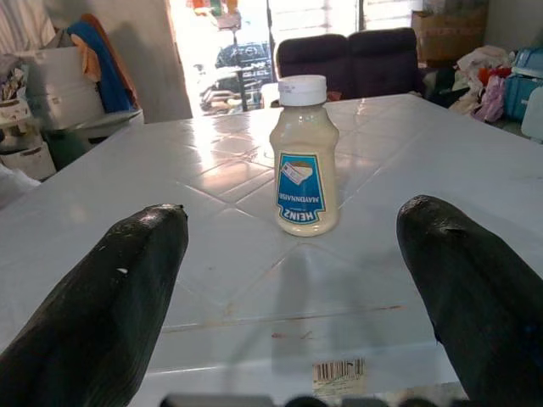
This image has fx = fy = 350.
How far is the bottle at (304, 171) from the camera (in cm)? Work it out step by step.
Real size ≈ 13.4 cm
Endpoints: (304, 75), (304, 236)
Size in the image = 236 - 75 = 161 px
Distance from the camera = focal length × real size / size in the image = 350 × 13.4 / 161 = 29.1 cm
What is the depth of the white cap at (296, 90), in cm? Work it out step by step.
Real size ≈ 3.8 cm
Endpoints: (279, 90), (326, 90)
Size in the image = 326 - 279 = 47 px
Distance from the camera = focal length × real size / size in the image = 350 × 3.8 / 47 = 28.3 cm
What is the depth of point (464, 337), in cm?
7.2
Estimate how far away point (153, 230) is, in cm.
7.9
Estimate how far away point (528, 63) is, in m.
1.249
